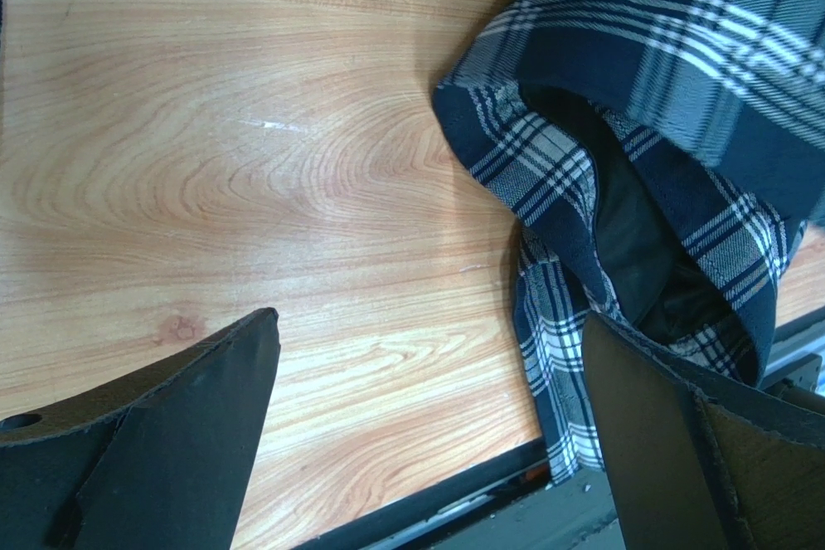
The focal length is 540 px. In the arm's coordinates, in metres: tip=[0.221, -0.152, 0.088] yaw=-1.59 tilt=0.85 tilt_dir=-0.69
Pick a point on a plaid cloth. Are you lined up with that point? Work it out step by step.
Plaid cloth: pixel (758, 63)
Going straight down, the gripper lands at: (313, 262)
Offset right in the picture ≈ 0.123 m
Offset up in the picture ≈ 0.075 m
Picture right, in the arm's axes = (cos(yaw), sin(yaw)) = (cos(-1.59), sin(-1.59)) = (-0.019, -1.000)
Picture up, in the arm's axes = (-sin(yaw), cos(yaw)) = (1.000, -0.019)
Move = offset right × picture right + offset up × picture up = 0.123 × (-0.019, -1.000) + 0.075 × (1.000, -0.019) = (0.073, -0.124) m
Goal = tip + move = (0.221, -0.152) + (0.073, -0.124) = (0.294, -0.276) m
Distance to move = √(0.073² + (-0.124)²) = 0.144 m
Lined up (within 0.02 m)? 0.144 ≥ 0.02, so no
